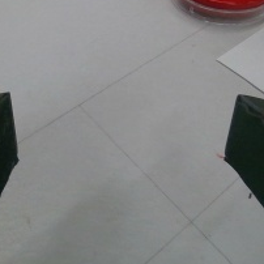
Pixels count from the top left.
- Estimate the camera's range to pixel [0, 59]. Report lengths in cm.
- 19.3 cm
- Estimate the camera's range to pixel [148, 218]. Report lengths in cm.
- 13.8 cm
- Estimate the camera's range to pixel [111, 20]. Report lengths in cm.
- 22.1 cm
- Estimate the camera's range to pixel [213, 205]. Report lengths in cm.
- 14.3 cm
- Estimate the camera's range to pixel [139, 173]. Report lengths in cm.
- 15.1 cm
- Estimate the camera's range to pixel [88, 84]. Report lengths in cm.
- 18.4 cm
